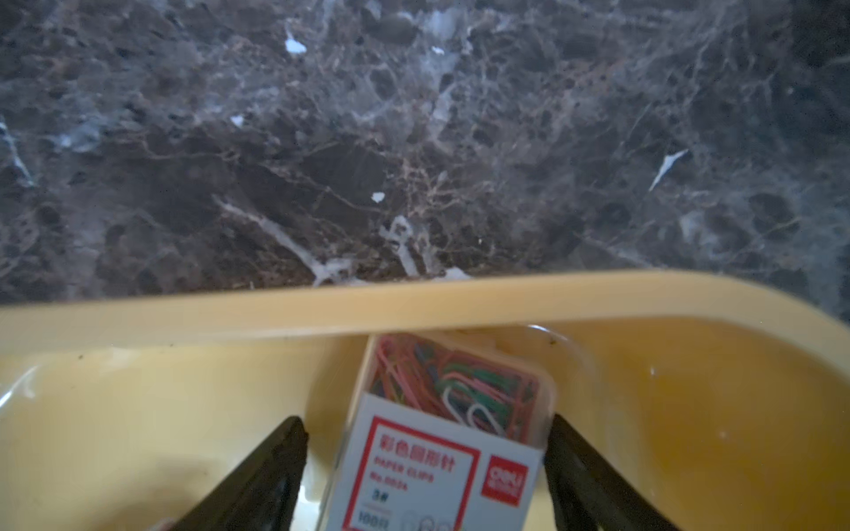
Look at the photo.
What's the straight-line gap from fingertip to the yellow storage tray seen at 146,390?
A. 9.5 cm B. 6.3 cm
A
